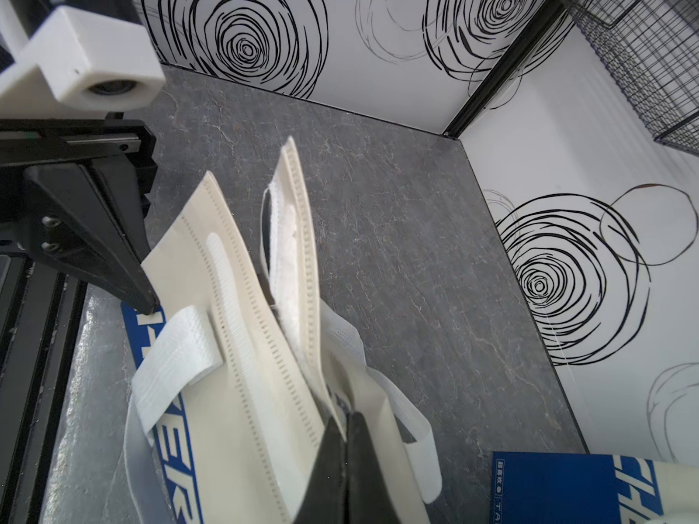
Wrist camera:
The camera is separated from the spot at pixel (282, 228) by 10 cm.
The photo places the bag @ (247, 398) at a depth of 11 cm.
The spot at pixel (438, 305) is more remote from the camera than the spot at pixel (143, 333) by 33 cm.
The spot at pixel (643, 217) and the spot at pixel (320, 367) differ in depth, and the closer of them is the spot at pixel (320, 367).
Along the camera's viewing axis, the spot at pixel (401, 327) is 45 cm out.
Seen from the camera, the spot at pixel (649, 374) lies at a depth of 47 cm.
